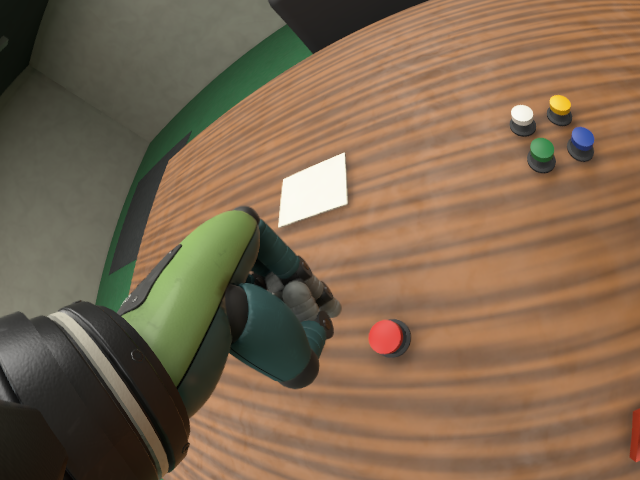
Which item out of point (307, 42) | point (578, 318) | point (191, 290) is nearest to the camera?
point (191, 290)

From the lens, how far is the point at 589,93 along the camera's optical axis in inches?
8.91

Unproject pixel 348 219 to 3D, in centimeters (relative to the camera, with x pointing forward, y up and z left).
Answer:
(39.4, 2.9, -4.0)

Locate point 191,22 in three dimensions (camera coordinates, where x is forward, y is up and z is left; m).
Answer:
(3.581, 3.835, 2.266)

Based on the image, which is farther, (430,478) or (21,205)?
(21,205)

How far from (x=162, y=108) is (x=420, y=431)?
7065 millimetres

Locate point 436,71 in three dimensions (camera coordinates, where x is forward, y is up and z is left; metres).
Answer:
(0.402, 0.293, -0.202)

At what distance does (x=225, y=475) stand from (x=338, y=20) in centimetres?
114.9

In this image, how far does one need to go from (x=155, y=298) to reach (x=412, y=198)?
327mm

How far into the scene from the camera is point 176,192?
2.795ft

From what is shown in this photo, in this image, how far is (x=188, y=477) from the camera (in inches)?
14.70

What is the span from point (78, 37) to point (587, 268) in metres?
7.225

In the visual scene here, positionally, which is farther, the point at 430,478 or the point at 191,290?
the point at 430,478

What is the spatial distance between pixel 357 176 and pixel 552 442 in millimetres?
421

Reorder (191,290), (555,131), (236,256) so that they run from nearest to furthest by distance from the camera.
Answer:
(191,290), (236,256), (555,131)

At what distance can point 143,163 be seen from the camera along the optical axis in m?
5.625

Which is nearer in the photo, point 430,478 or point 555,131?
point 430,478

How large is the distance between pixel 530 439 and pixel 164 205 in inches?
42.42

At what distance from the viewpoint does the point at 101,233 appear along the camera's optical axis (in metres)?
4.806

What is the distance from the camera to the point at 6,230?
9.570 ft

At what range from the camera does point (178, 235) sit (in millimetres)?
711

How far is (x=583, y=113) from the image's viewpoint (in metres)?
0.229

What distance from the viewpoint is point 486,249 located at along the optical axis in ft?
0.881
